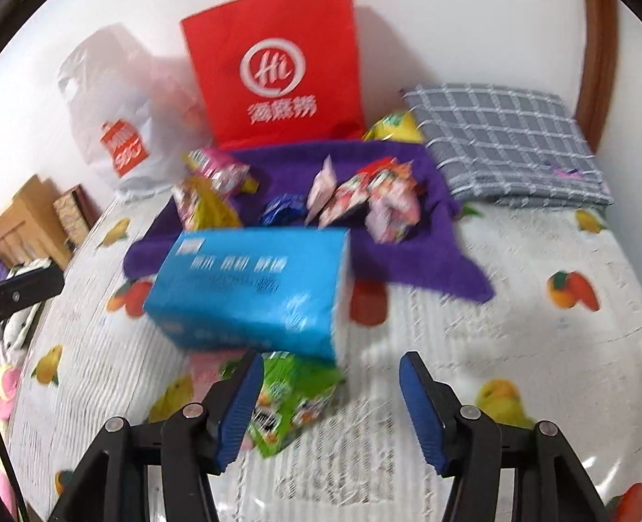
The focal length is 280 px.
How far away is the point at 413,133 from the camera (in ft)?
1.170

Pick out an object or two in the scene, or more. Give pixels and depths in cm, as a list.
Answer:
- purple towel (421, 257): 21.9 cm
- green snack packet (296, 404): 15.2 cm
- red paper bag (275, 64): 30.3 cm
- small blue packet (282, 208): 29.1 cm
- folded grey checked cloth (505, 142): 32.7 cm
- white MINISO bag (120, 128): 32.7 cm

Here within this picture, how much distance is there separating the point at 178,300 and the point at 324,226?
155 millimetres

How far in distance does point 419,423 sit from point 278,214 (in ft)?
0.819

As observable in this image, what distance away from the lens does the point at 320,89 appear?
1.076 ft

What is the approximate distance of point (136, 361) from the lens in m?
0.219

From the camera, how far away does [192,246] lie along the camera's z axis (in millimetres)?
222

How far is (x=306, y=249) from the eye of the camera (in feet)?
0.655

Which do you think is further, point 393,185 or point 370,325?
point 393,185

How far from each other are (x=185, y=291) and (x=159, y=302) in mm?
26

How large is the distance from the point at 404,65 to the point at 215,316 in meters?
0.473

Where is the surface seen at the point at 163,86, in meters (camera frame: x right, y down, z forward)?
(-0.245, -0.276, 0.326)

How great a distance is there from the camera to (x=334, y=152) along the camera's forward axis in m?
0.376

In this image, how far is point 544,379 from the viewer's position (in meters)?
0.157

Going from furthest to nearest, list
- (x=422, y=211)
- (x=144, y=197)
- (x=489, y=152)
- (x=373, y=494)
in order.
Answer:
(x=144, y=197) > (x=489, y=152) > (x=422, y=211) > (x=373, y=494)

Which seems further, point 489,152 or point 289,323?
point 489,152

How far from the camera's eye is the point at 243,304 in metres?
0.176

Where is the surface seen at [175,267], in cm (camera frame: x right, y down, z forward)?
(-11.8, 0.3, 20.8)
